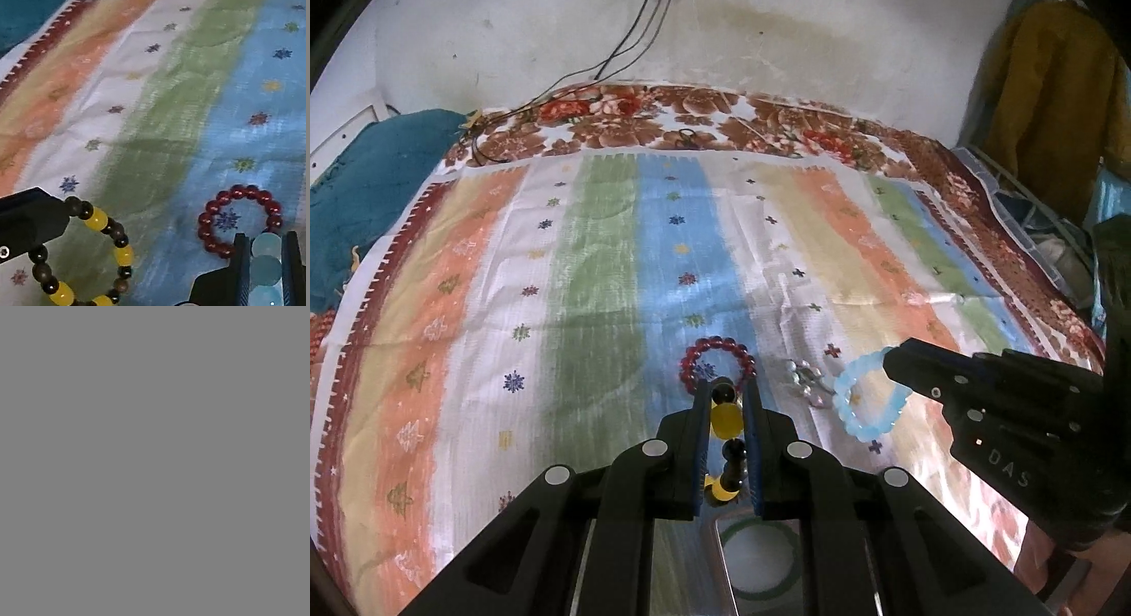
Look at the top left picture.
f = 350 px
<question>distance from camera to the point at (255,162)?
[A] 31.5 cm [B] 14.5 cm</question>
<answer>[A]</answer>
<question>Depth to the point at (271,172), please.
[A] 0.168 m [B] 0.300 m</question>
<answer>[B]</answer>
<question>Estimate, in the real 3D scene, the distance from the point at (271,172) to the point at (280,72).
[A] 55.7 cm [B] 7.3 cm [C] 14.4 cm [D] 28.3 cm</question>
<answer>[C]</answer>
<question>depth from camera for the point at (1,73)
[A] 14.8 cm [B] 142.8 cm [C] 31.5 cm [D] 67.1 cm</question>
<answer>[D]</answer>
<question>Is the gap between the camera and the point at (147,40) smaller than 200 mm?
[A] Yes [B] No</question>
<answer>[B]</answer>
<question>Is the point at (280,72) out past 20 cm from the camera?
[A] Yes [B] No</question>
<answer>[A]</answer>
